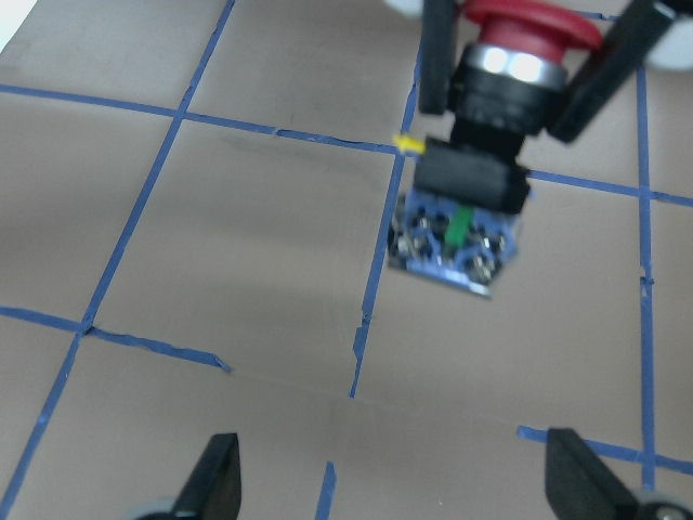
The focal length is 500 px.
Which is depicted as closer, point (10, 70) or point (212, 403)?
point (212, 403)

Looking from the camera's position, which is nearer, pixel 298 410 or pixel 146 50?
pixel 298 410

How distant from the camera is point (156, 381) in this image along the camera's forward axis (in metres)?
0.418

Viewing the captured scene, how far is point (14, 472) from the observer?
0.391 m

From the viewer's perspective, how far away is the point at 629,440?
15.49 inches

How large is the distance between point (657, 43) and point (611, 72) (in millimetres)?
18

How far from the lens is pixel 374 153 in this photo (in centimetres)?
50.9

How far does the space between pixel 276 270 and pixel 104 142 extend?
237 millimetres

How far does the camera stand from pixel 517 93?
0.201m

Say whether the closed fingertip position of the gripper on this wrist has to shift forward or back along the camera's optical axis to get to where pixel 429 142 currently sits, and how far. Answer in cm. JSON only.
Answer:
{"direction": "forward", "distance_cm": 6.0}

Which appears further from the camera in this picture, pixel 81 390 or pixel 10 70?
pixel 10 70

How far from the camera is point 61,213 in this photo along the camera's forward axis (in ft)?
1.594

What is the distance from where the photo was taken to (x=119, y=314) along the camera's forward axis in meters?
0.443

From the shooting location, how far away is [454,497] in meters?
0.379

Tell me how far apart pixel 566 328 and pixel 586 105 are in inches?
10.51

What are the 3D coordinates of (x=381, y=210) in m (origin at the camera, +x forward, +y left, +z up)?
(0.481, -0.031, 0.049)

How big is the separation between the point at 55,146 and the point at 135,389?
0.278 metres

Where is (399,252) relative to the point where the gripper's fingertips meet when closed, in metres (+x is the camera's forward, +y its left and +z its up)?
(0.079, -0.011, 0.062)

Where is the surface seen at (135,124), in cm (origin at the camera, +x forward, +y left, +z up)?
(52.9, 22.5, 14.6)

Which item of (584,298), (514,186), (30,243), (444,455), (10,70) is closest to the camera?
(514,186)

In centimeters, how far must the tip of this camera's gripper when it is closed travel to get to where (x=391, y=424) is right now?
25.3

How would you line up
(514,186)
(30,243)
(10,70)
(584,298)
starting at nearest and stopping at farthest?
(514,186) → (584,298) → (30,243) → (10,70)

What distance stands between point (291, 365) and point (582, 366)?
0.242 metres

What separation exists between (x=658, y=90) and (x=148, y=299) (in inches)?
22.09

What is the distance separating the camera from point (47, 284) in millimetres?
456

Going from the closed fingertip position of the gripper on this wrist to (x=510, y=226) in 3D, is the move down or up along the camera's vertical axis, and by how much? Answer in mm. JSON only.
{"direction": "up", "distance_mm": 73}

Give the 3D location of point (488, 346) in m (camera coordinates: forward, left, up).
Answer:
(0.426, -0.118, -0.071)
